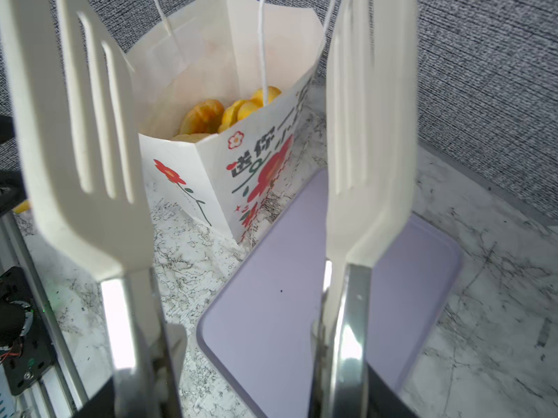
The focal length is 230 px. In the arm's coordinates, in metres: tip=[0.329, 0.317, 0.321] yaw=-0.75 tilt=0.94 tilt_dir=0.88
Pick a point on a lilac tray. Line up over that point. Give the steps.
Lilac tray: at (253, 331)
Spot straight below the gripper: (266, 333)
Gap right in the picture ≈ -0.020 m
Gap up in the picture ≈ 0.001 m
Picture right, in the arm's axes = (cos(yaw), sin(yaw)) = (cos(-0.75), sin(-0.75)) = (0.732, -0.682)
Picture up, in the arm's axes = (-sin(yaw), cos(yaw)) = (0.682, 0.732)
Move = gap right * picture right + gap up * picture up = -0.020 * (0.732, -0.682) + 0.001 * (0.682, 0.732) = (-0.014, 0.014) m
Target = tip + move = (0.329, 0.317) + (-0.014, 0.014) = (0.315, 0.331) m
Length of the move = sqrt((-0.014)^2 + 0.014^2) = 0.01980 m
Lined up before moving (within 0.02 m)? 0.01980 < 0.02, so yes
